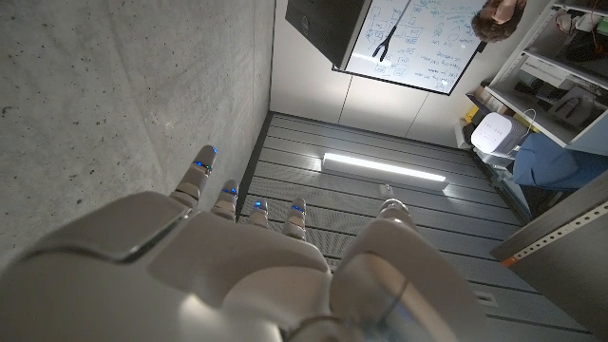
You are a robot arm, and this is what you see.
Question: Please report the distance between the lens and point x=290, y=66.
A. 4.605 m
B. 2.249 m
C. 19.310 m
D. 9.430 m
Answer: B

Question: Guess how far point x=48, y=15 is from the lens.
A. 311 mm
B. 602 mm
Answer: A

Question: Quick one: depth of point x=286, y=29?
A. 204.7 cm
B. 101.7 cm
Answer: A

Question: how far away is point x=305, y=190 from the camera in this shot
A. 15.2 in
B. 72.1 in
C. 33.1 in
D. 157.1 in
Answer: B

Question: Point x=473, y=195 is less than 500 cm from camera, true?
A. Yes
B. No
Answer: A

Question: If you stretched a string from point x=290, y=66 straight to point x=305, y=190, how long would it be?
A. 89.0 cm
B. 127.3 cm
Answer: B

